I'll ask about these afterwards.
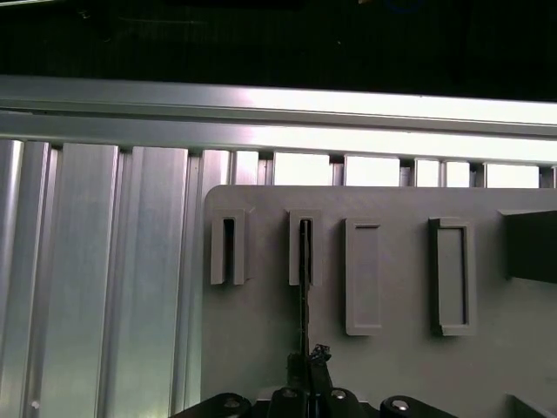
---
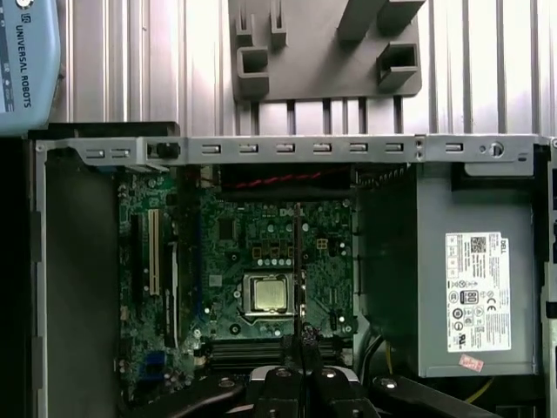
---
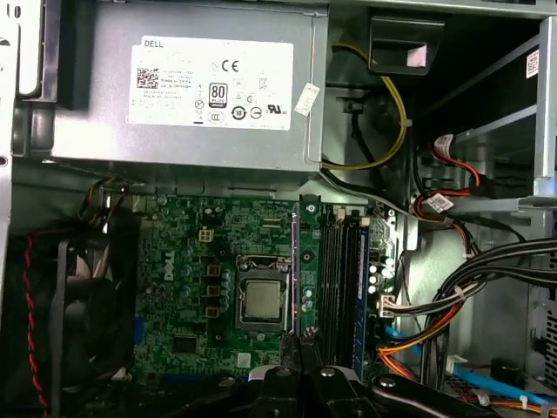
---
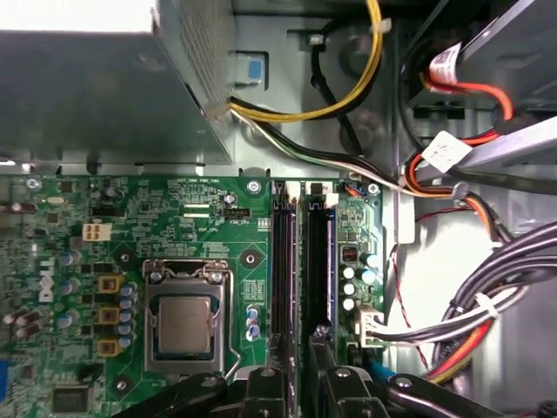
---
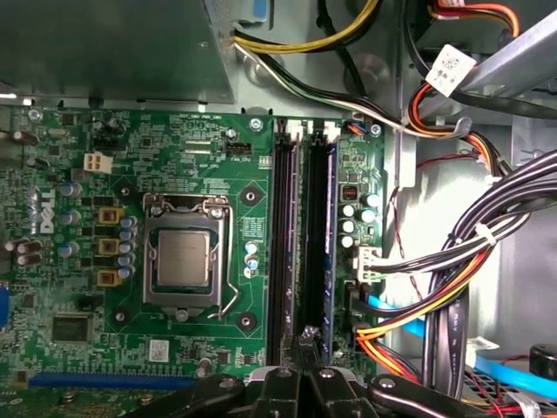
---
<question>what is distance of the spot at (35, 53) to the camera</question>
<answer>15.5 centimeters.</answer>
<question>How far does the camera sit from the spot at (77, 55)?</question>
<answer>15.6 centimeters.</answer>
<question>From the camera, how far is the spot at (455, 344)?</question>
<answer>15.3 centimeters.</answer>
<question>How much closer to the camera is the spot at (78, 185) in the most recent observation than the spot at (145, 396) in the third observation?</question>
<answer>6.9 centimeters.</answer>
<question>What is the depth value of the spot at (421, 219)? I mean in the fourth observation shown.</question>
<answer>22.6 centimeters.</answer>
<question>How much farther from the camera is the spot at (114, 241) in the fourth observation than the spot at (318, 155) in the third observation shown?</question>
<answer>3.9 centimeters.</answer>
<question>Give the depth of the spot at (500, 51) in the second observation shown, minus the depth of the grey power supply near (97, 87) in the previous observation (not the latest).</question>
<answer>29.0 centimeters.</answer>
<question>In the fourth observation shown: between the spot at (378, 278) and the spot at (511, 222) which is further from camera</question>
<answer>The spot at (378, 278).</answer>
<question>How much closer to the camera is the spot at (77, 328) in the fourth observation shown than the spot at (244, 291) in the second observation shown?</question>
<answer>15.2 centimeters.</answer>
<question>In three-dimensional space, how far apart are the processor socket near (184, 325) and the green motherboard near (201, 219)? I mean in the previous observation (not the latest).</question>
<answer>6.2 centimeters.</answer>
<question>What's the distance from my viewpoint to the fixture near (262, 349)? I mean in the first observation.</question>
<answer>18.1 centimeters.</answer>
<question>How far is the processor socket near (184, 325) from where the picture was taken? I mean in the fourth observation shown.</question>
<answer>19.9 centimeters.</answer>
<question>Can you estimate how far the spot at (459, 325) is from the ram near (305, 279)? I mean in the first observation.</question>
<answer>8.3 centimeters.</answer>
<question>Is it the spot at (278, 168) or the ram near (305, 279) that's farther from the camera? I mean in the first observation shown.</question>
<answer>The spot at (278, 168).</answer>
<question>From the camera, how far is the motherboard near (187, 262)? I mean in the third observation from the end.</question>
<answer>30.5 centimeters.</answer>
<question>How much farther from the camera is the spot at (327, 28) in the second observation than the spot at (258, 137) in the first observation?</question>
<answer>18.2 centimeters.</answer>
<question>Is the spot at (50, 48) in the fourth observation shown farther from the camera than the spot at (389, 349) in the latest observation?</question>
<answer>No.</answer>
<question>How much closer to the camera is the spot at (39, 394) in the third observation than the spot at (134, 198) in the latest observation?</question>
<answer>4.8 centimeters.</answer>
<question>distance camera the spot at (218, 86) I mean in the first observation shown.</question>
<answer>19.3 centimeters.</answer>
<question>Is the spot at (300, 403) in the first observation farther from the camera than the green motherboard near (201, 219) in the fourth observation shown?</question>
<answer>No.</answer>
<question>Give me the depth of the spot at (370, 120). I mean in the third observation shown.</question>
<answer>32.0 centimeters.</answer>
